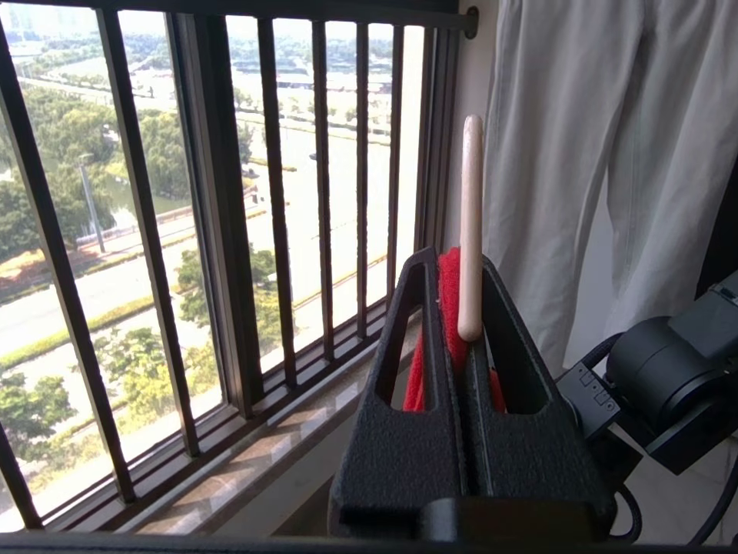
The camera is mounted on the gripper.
The surface at (292,279) lies at roughly 44.2 in from the camera.
The surface at (36,362) appears at a camera distance of 28.7 in.
The surface at (152,398) lies at roughly 36.4 in from the camera.
The actual distance between the surface at (152,398) and the surface at (624,119) is close to 36.2 in.
The z-distance from the camera to the surface at (104,86) is 28.5 in.
In this photo, of the surface at (624,119) and the surface at (500,220), the more distant one is the surface at (500,220).
The surface at (370,335) sits 52.7 in from the camera.
